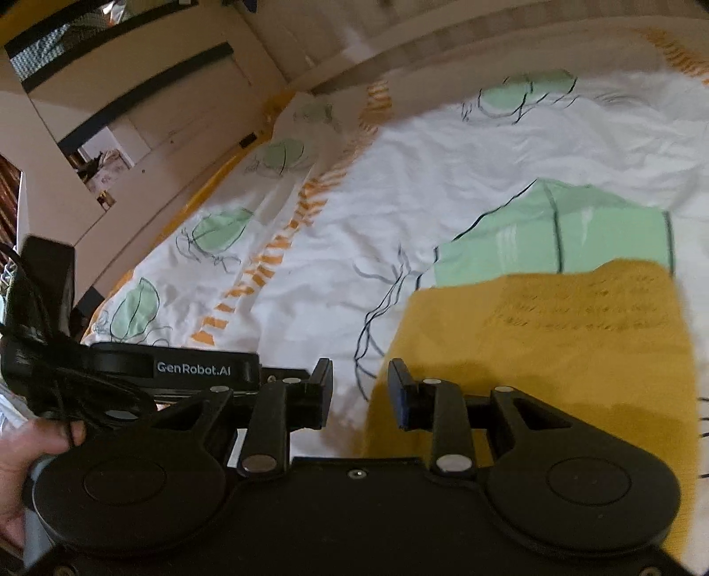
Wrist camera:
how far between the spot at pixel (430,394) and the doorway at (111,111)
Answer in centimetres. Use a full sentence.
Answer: The segment joining the spot at pixel (430,394) and the doorway at (111,111) has a length of 102.7 cm.
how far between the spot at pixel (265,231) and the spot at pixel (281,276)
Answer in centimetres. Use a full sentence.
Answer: The segment joining the spot at pixel (265,231) and the spot at pixel (281,276) has a length of 19.8 cm.
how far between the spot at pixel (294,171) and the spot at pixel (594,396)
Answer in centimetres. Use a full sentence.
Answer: The segment joining the spot at pixel (294,171) and the spot at pixel (594,396) has a length of 67.9 cm.
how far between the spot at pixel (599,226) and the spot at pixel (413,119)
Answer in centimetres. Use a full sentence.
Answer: The segment joining the spot at pixel (599,226) and the spot at pixel (413,119) has a length of 55.6 cm.
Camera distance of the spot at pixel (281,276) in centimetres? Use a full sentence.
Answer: Measured from the camera, the spot at pixel (281,276) is 43.2 cm away.
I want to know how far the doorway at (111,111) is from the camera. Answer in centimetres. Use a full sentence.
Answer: In this image, the depth of the doorway at (111,111) is roughly 62.0 cm.
